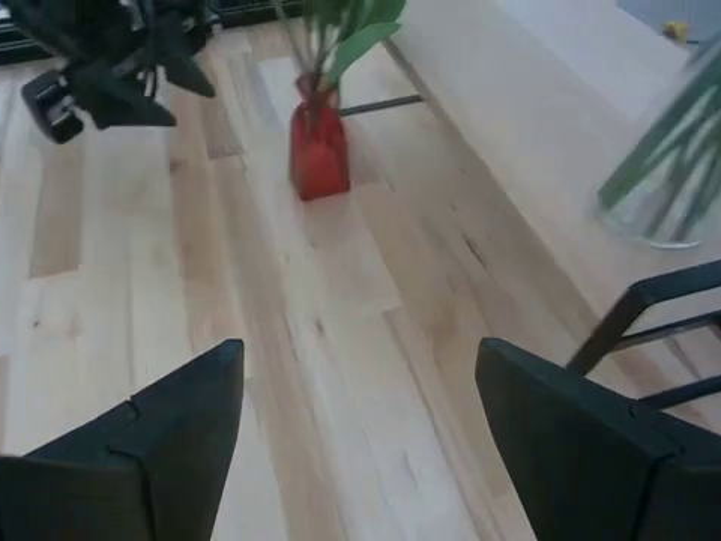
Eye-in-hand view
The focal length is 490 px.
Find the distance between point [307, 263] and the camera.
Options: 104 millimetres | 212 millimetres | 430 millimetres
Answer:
430 millimetres
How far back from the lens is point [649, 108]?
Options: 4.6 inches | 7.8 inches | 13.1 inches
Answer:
13.1 inches
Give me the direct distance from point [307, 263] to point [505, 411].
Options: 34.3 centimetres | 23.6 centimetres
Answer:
34.3 centimetres
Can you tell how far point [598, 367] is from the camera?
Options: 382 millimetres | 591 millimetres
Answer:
382 millimetres
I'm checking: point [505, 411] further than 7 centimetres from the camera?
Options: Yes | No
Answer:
Yes
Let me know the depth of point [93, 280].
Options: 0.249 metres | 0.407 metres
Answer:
0.407 metres
